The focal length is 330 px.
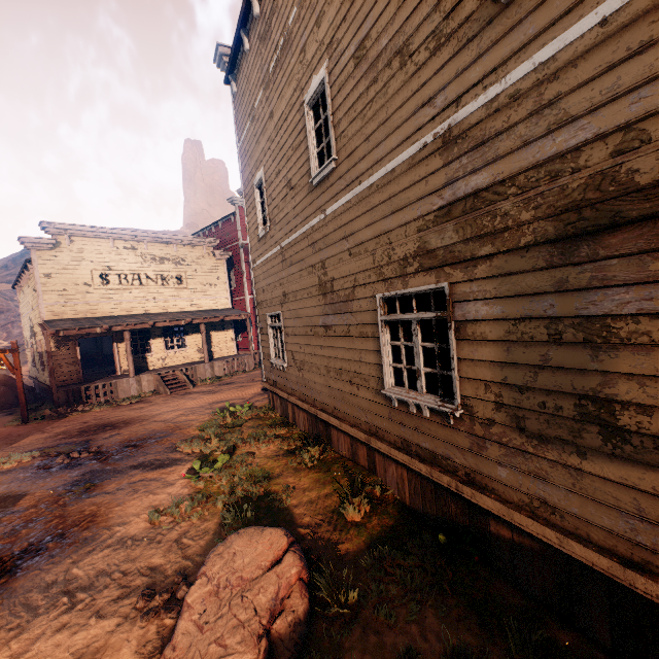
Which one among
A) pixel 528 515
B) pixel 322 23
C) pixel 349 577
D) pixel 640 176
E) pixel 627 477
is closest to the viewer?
pixel 640 176

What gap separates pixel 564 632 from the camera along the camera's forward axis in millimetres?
3029

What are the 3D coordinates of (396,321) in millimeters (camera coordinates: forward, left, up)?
(4934, -1010, 116)

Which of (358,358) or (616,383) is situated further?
(358,358)

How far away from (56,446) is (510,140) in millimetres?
13327

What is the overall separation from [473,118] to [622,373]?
2645 mm

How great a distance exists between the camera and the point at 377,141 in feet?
15.1

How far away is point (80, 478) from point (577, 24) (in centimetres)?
1069

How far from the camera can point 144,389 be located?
1711 cm

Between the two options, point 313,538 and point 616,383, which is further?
point 313,538

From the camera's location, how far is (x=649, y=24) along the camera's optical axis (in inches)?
82.4

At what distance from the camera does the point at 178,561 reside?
176 inches

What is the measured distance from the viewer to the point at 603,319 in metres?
2.49

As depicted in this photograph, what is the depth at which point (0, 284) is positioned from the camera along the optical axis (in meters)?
48.2

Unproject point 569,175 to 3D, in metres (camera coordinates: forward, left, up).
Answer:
(2.58, -1.88, 1.21)

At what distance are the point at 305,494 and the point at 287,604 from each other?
233 cm

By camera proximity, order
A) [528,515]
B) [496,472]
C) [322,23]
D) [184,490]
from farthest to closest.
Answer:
[184,490], [322,23], [496,472], [528,515]

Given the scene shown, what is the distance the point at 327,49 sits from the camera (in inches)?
216

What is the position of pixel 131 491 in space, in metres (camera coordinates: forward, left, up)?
(6.64, 3.99, -3.27)

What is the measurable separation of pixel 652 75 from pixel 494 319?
6.49ft

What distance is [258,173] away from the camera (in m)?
9.41

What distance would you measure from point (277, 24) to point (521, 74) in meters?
6.84
